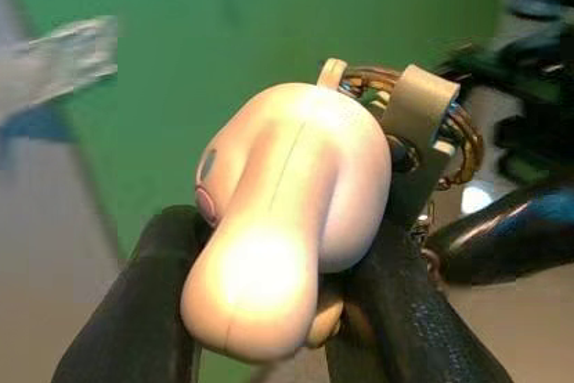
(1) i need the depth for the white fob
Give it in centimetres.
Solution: 6.8
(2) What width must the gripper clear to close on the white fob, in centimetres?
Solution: 2.6
